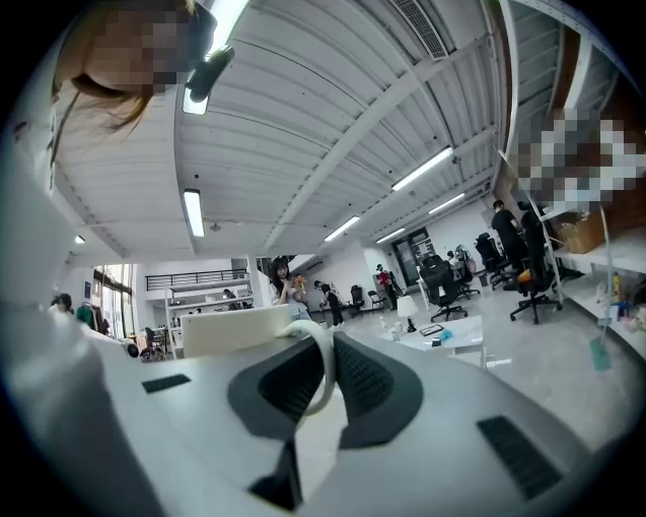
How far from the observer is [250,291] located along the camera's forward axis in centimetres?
389.8

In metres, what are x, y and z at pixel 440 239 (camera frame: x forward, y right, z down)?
(4.691, 4.280, -0.691)

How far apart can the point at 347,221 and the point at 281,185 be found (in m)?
1.734

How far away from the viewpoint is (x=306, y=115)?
54.37 inches

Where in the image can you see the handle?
[330, 363]

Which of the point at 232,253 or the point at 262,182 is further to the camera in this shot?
the point at 232,253

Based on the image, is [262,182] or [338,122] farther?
[262,182]

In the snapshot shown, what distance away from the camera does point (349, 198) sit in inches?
130.75

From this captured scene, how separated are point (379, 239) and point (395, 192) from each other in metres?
2.497

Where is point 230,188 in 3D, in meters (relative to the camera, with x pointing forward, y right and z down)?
(2.136, -1.507, -1.132)

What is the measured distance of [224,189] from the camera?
211.6 centimetres

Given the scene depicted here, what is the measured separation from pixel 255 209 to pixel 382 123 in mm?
2690

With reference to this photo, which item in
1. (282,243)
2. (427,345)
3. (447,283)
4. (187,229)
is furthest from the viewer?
(282,243)

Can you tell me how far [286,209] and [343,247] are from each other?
125.58 inches

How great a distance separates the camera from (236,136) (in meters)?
1.389

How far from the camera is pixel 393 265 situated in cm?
554.8

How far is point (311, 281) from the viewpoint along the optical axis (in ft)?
20.838

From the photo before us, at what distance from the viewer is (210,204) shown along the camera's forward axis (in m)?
2.300
